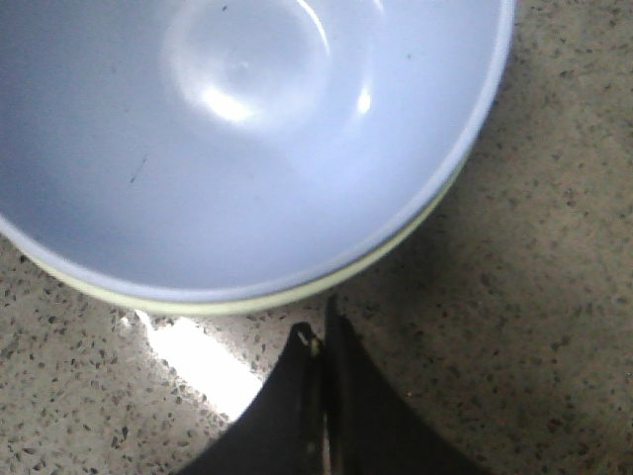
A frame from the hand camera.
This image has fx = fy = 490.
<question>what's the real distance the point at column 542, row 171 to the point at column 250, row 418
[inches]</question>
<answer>5.4 inches</answer>
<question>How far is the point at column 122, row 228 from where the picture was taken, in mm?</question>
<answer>123 millimeters</answer>
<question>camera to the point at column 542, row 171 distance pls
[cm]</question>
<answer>16.8 centimeters</answer>
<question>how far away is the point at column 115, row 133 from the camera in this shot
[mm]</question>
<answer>144 millimeters</answer>
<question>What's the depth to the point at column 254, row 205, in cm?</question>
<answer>13.7 centimeters</answer>
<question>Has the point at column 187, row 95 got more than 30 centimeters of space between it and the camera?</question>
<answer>No</answer>
